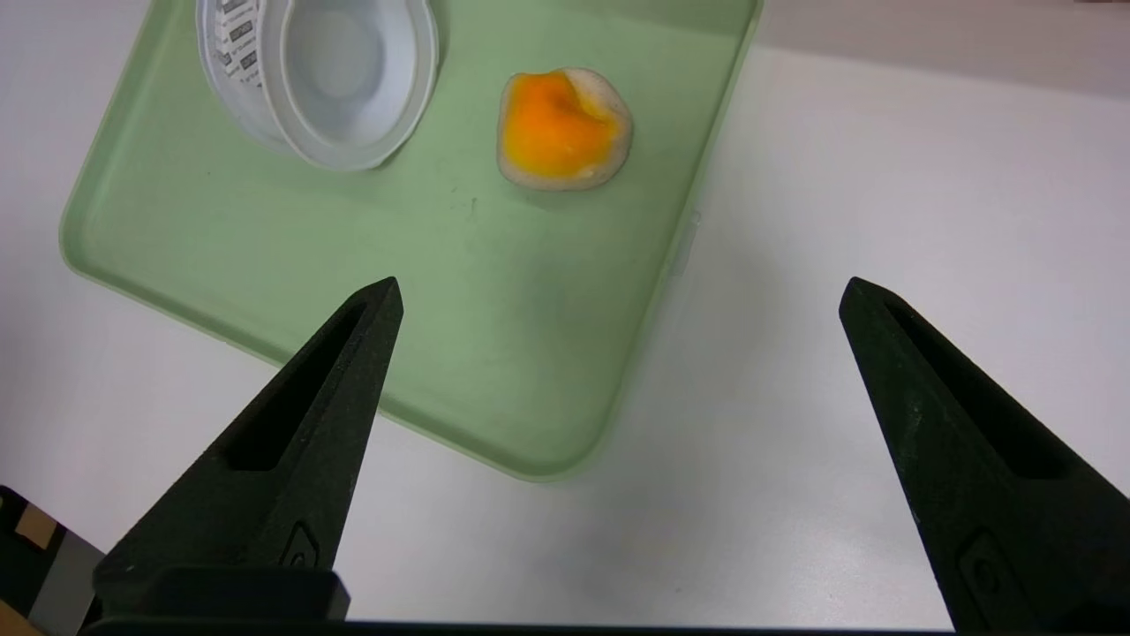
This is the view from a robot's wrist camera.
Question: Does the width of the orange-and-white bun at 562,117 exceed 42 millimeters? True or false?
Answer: True

